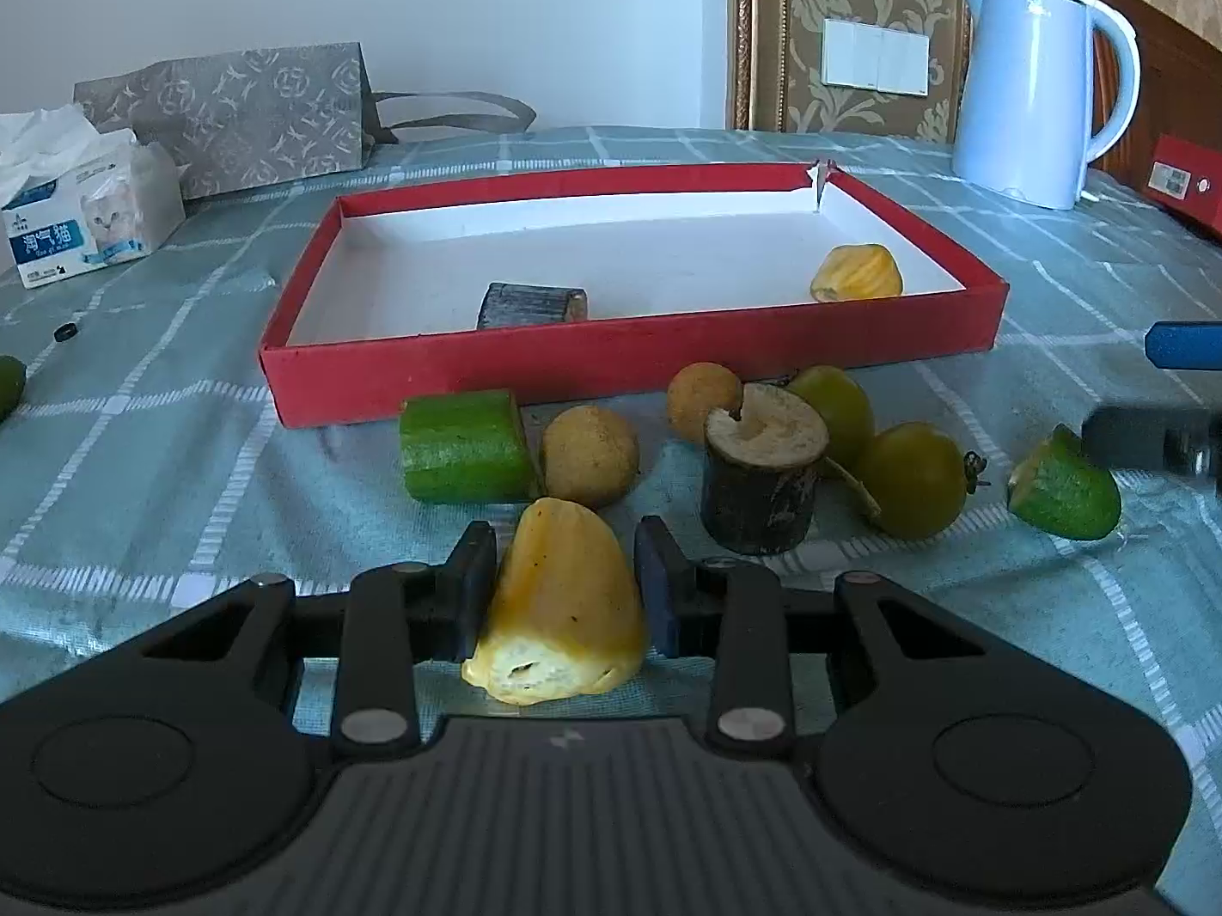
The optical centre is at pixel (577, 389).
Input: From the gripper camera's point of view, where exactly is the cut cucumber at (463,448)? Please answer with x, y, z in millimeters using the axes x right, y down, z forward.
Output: (-28, 18, 172)
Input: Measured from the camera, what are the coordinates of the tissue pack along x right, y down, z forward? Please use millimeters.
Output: (-329, -126, 366)
